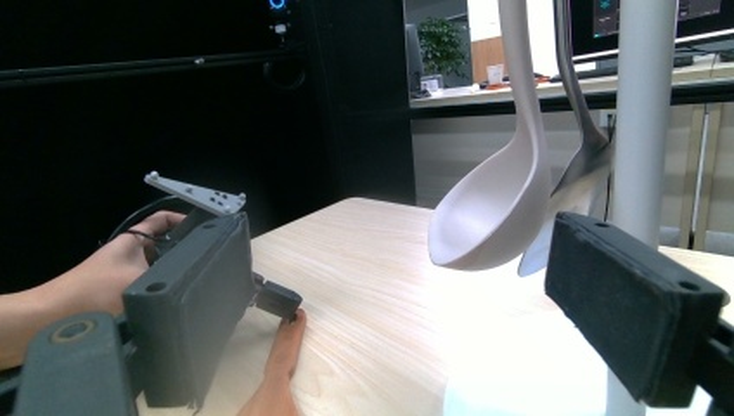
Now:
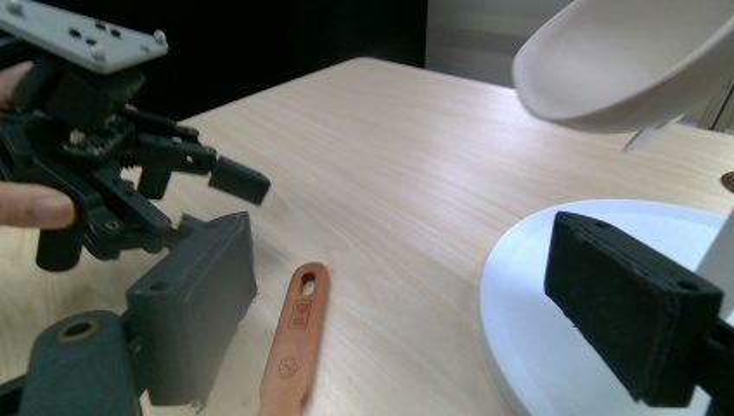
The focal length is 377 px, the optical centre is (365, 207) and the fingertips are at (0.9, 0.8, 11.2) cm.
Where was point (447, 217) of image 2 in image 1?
[420, 338]
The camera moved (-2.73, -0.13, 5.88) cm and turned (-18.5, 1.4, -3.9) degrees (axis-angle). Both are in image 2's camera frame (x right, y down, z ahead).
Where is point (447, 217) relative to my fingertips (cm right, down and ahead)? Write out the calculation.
Match in image 1: (420, 338)
Lens distortion: small
With the camera's turn undone = (420, 338) rotated by (18.5, -1.4, 3.9) degrees = (403, 214)
Disparity in x = 403 − 447 = -44 px
Pixels from centre = 403 − 365 = 38 px
Depth = (focal length × move right − pixels from centre × move ahead) / disparity = (377 × (-2.73) − 38 × 5.88) / (-44) = (-1029.21 − 223.44) / (-44) = -1252.65 / (-44) = 28.5 cm
Right of the camera = (x − centre x) × depth / focal length = (447 − 365) × 28.5 / 377 = 6.2 cm
Down from the camera = (y − centre y) × depth / focal length = (217 − 207) × 28.5 / 377 = 0.8 cm
Offset = (right, down, depth) − fingertips = (6.2, 0.8, 28.5) − (0.9, 0.8, 11.2) = (5.3, 0.0, 17.3) cm
Would the fingertips close on that exact spot? no
